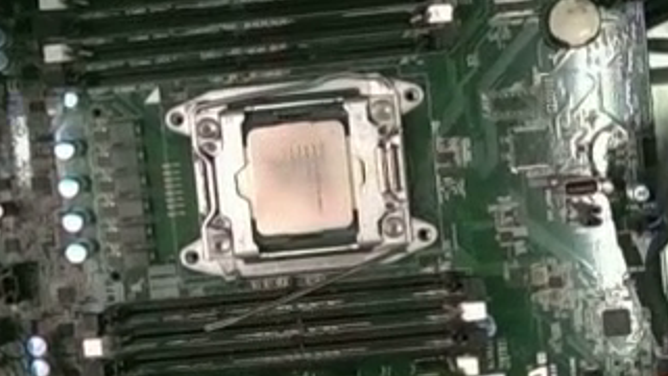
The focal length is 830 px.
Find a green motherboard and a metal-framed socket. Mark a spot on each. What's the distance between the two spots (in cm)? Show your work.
Green motherboard: at (533, 182), depth ≈ 33.5 cm
Metal-framed socket: at (299, 176), depth ≈ 32.7 cm
Difference across the image ≈ 9.4 cm
Depth difference = 33.5 − 32.7 = 0.8 cm
Total distance = √(difference across the image² + depth difference²) = √(9.4² + 0.8²) = 9.4 cm
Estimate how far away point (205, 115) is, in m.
0.332
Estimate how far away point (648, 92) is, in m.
0.333
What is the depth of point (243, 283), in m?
0.337
